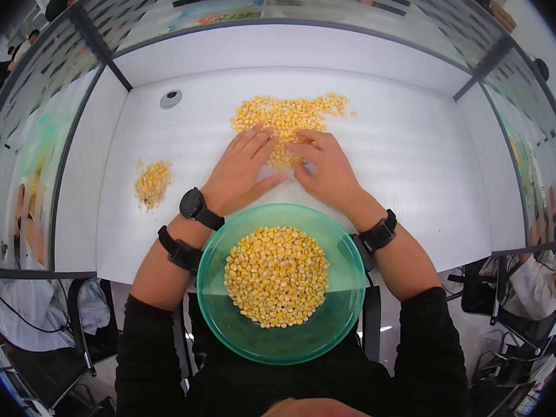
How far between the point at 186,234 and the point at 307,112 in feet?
1.073

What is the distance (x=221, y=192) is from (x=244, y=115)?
0.183m

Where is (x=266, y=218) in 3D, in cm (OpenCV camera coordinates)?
(-1.8, 1.6, 33.1)

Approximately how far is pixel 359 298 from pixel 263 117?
0.366 metres

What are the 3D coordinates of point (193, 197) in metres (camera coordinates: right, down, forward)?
(-0.124, -0.016, 0.297)

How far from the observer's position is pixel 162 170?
37.2cm

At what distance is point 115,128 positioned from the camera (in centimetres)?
39.3

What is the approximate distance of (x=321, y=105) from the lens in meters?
0.409

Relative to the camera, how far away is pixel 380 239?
0.305m

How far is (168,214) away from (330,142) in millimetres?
323

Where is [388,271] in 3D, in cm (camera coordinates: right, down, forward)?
(18.4, 10.6, 31.2)

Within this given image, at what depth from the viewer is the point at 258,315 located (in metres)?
0.324

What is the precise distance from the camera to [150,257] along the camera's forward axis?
0.288m

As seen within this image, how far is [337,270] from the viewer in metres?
0.350

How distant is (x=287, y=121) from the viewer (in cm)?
39.6

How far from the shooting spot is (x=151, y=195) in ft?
1.177
